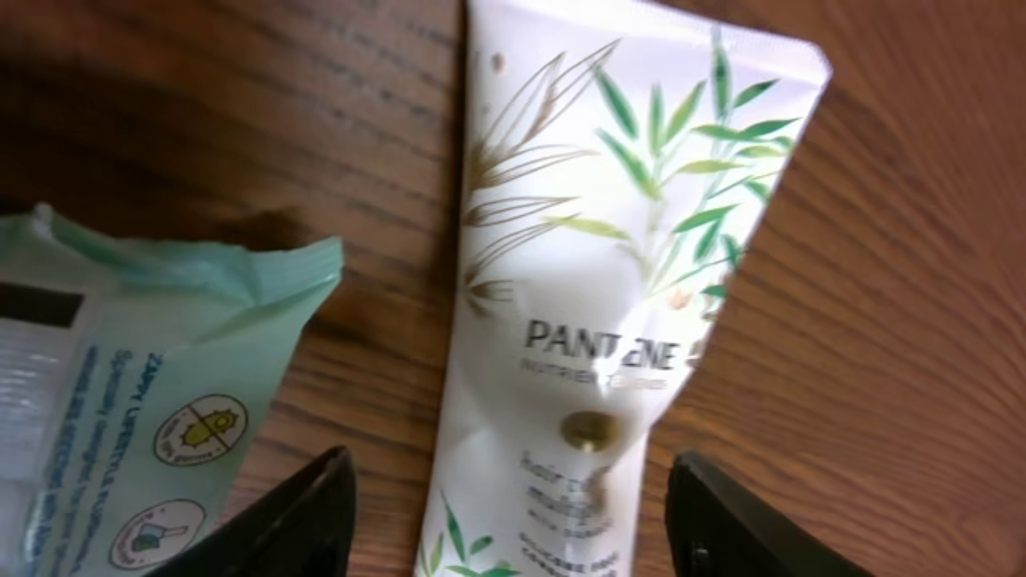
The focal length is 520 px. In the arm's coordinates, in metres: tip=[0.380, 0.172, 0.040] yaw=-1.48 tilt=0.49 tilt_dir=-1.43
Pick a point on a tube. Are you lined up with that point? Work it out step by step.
Tube: at (643, 103)
Going straight down, the gripper lands at: (439, 381)
Offset right in the picture ≈ 0.041 m
Offset up in the picture ≈ 0.062 m
Picture right, in the arm's axes = (cos(yaw), sin(yaw)) = (cos(-1.48), sin(-1.48)) = (0.091, -0.996)
Picture up, in the arm's axes = (-sin(yaw), cos(yaw)) = (0.996, 0.091)
Move = offset right × picture right + offset up × picture up = 0.041 × (0.091, -0.996) + 0.062 × (0.996, 0.091) = (0.065, -0.035) m
Target = tip + move = (0.380, 0.172) + (0.065, -0.035) = (0.445, 0.137) m
Length of the move = √(0.065² + (-0.035)²) = 0.074 m
Lined up (within 0.02 m)? 0.074 ≥ 0.02, so no
